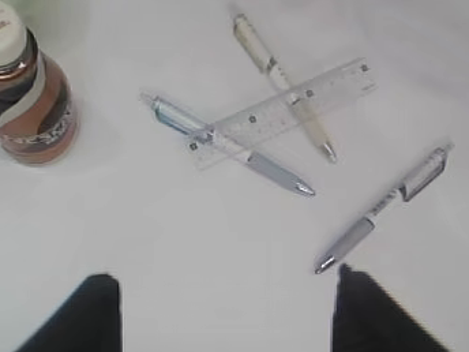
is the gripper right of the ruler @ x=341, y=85 No.
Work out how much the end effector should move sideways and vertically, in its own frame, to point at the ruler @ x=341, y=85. Right by 93 mm, down by 74 mm.
